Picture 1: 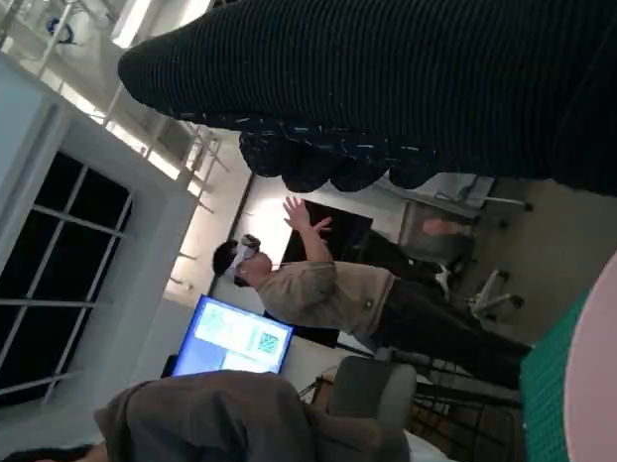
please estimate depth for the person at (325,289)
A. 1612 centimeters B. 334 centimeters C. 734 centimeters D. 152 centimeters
D.
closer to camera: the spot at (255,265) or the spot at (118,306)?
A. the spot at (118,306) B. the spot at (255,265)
B.
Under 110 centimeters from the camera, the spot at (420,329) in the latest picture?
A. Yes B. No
B.
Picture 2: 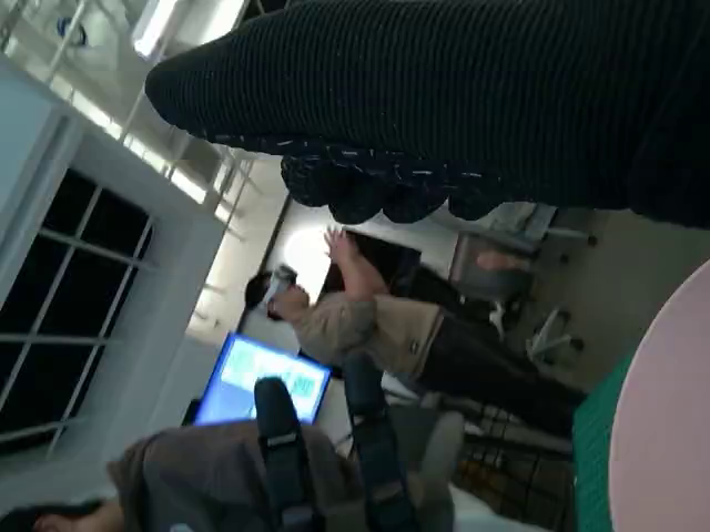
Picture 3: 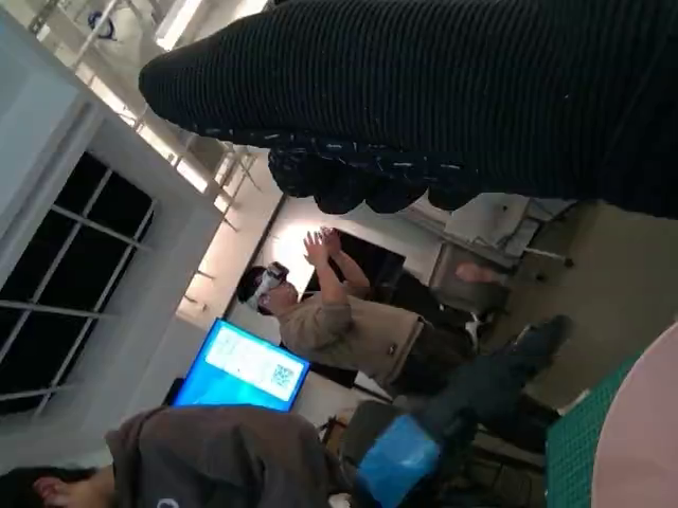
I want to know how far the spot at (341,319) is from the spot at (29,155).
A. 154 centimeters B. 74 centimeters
A.
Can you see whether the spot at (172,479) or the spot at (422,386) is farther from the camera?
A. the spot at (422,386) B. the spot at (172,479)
A.
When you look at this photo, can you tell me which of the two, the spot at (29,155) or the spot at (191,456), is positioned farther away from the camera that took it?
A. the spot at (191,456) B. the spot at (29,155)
B.
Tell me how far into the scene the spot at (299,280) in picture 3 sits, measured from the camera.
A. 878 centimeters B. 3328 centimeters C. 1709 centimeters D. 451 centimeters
D.
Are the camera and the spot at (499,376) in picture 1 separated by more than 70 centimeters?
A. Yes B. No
A.
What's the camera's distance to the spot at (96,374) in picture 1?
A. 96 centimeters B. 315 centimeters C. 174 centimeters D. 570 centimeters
B.
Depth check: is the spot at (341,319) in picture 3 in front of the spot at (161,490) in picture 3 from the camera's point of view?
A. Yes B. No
B.
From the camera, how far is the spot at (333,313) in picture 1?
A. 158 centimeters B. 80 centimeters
A.
